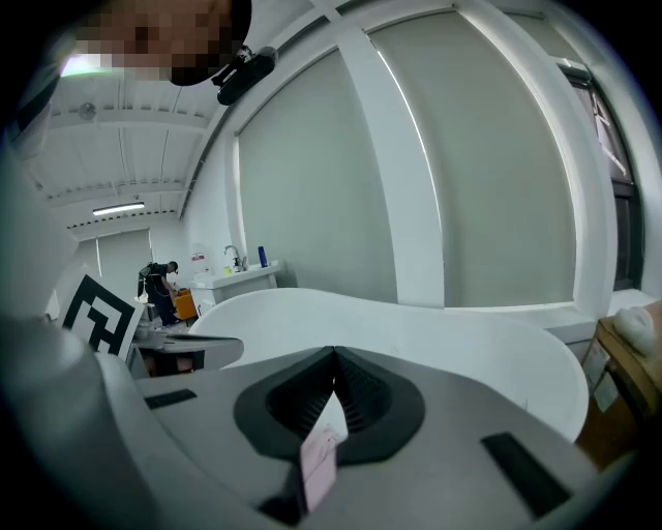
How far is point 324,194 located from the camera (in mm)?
965

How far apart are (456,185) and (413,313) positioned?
0.644 m

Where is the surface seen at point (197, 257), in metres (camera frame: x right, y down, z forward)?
(-2.132, -0.223, 1.978)

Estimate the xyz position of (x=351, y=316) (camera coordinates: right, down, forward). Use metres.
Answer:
(0.094, 0.233, 0.787)

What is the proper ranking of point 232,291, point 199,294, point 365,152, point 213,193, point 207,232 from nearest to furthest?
point 365,152 < point 232,291 < point 199,294 < point 213,193 < point 207,232

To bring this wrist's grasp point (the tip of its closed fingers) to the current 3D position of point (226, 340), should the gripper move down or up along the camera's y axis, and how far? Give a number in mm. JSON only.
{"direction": "down", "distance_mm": 26}

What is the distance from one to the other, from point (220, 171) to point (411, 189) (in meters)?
2.136

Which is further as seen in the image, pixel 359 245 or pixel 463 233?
pixel 359 245

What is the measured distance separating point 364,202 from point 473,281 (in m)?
0.713

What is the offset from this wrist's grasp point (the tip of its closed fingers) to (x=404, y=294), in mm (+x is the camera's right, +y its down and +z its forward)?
(341, 54, 576)

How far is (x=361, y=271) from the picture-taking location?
93.8 cm

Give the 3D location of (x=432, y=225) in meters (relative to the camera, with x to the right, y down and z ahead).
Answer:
(0.410, -0.191, 0.563)

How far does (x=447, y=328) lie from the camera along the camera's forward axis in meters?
0.553

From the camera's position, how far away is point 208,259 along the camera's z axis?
2.120m

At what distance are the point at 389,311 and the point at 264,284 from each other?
86.1cm

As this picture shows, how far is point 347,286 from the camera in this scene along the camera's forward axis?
3.332ft

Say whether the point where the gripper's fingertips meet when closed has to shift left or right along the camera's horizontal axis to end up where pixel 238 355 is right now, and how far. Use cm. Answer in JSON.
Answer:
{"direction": "left", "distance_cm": 10.4}

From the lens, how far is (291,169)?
1.077 metres

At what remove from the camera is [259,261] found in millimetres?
1552

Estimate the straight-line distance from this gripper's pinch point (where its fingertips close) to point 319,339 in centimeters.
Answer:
79.4

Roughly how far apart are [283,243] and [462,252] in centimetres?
124.0

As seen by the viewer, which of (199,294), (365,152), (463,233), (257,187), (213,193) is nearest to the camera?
(463,233)

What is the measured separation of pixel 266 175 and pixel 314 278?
1.071m

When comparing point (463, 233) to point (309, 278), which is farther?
point (309, 278)

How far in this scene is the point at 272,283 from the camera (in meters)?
1.137

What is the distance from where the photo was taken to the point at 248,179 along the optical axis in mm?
1421
